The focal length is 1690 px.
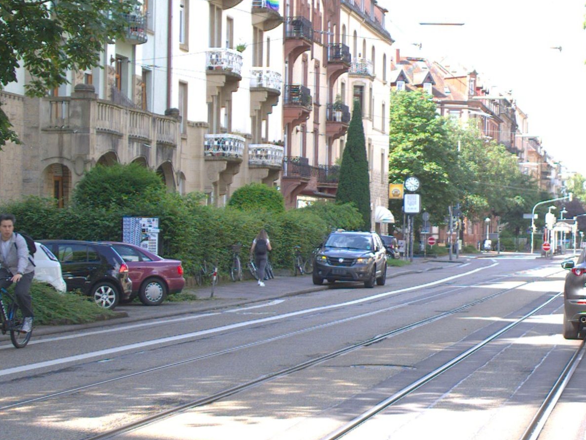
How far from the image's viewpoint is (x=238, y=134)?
6892cm

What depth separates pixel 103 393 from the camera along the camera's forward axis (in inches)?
621

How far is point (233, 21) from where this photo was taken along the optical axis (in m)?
71.6

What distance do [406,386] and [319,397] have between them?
170cm

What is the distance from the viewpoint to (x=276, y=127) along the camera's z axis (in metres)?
79.4

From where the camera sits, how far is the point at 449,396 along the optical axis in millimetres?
16203

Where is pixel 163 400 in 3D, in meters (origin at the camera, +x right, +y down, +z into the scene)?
(-1.18, 1.62, 15.40)

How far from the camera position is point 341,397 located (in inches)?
624

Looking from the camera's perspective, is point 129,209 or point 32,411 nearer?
point 32,411

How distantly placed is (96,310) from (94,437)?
17.0 m

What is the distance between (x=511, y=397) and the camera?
53.0 ft

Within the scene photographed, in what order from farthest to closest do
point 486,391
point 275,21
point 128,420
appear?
point 275,21
point 486,391
point 128,420

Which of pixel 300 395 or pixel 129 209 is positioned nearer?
pixel 300 395

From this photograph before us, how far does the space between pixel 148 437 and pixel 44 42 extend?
59.1 feet

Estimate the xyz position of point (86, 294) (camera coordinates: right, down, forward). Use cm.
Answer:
(-360, 128, 2951)

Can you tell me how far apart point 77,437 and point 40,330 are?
1068 centimetres

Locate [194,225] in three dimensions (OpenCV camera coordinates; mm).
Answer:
(-2573, 141, 44023)

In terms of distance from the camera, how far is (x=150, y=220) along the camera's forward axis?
4380 cm

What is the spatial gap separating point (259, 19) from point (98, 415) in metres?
63.2

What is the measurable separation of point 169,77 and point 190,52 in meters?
2.40

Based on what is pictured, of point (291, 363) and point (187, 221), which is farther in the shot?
point (187, 221)

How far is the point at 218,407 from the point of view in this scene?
14631 millimetres

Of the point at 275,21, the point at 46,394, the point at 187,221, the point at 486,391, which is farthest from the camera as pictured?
the point at 275,21
